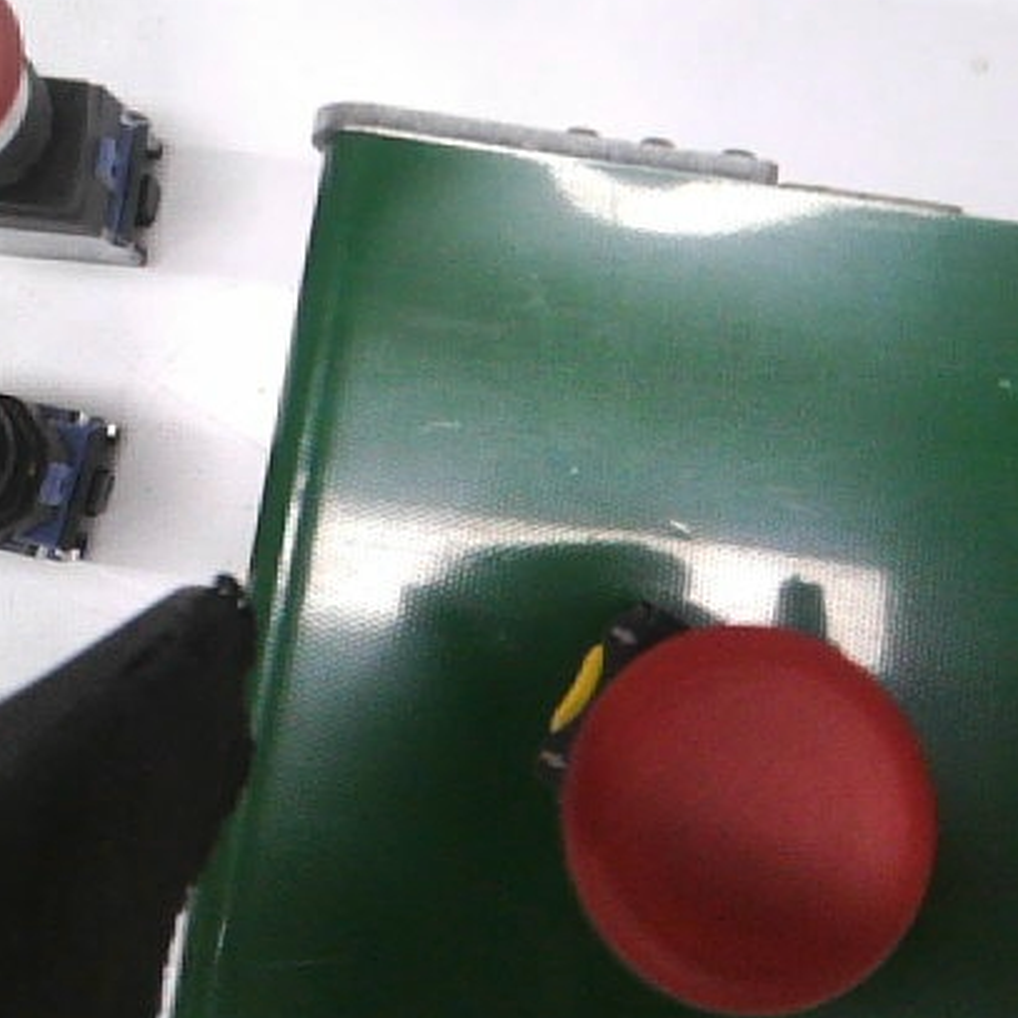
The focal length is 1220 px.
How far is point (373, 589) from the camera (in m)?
0.197
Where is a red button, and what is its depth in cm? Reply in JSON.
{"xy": [746, 819], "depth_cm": 12.9}
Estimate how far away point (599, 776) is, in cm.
13.1
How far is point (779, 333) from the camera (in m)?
0.207
